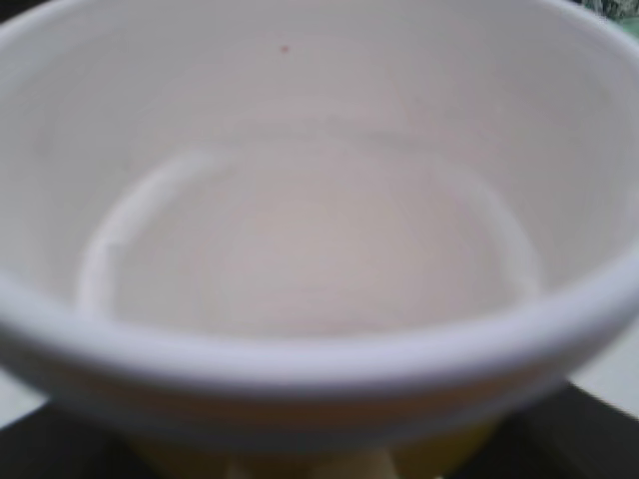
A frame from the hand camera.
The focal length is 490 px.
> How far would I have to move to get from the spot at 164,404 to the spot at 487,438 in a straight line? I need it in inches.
1.9
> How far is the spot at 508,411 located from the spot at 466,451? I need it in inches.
0.7
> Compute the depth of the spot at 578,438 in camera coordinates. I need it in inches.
2.4
